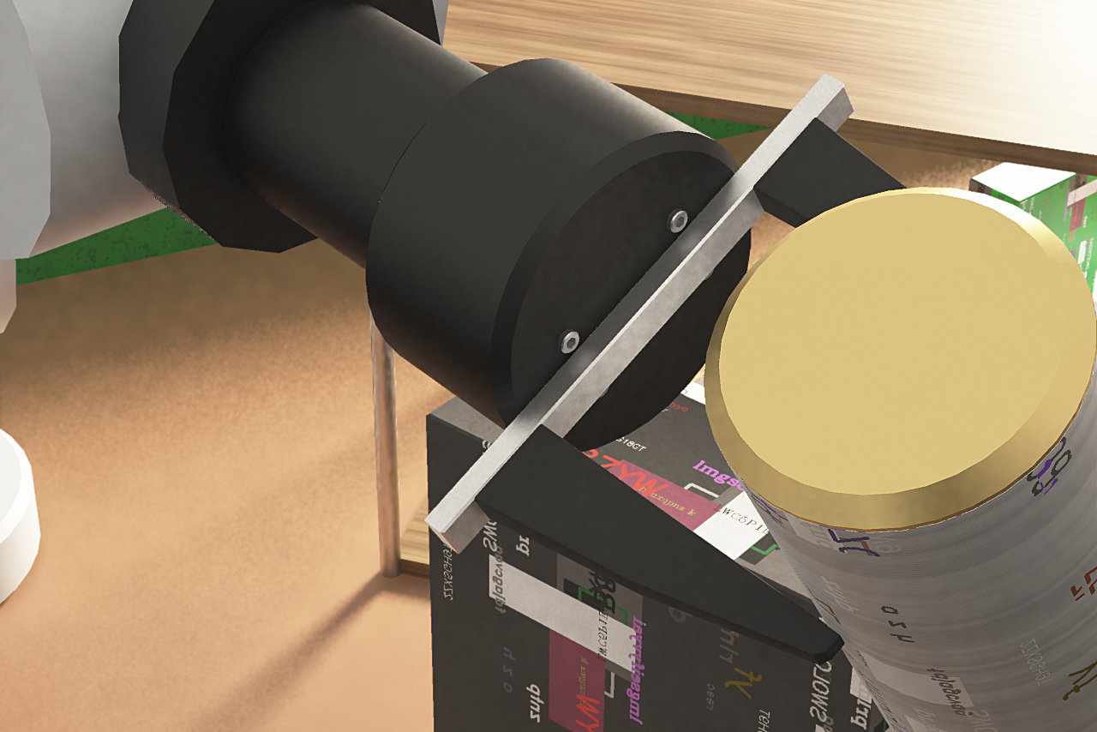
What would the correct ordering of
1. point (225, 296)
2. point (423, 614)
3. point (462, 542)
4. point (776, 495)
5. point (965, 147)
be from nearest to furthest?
point (776, 495), point (462, 542), point (965, 147), point (423, 614), point (225, 296)

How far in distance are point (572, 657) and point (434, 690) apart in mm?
75

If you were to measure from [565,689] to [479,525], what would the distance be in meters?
0.268

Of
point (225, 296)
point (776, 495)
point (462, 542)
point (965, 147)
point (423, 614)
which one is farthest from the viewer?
point (225, 296)

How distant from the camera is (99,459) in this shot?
3.378 feet

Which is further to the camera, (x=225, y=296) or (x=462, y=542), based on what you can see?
(x=225, y=296)

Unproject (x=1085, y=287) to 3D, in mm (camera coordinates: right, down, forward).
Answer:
(87, -13, 376)

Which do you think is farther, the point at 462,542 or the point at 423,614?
the point at 423,614

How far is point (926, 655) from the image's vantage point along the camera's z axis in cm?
40.6

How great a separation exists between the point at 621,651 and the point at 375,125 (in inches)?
9.91

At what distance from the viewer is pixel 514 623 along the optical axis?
0.730 m

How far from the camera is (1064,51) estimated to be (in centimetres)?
83.4

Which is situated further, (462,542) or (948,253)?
(462,542)

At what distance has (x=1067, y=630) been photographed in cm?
40.3

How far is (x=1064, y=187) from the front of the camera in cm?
106.4

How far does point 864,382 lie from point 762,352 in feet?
0.064

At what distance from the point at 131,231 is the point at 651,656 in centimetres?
54.9

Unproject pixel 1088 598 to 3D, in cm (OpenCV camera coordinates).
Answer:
(9.3, 4.0, 40.0)

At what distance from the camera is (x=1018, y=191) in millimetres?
1052

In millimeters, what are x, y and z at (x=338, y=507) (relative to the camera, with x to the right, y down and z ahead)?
(-91, 61, 1001)

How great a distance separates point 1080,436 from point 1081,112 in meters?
0.446

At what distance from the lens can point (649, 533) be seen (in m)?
0.447

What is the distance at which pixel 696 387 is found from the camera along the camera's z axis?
998 mm
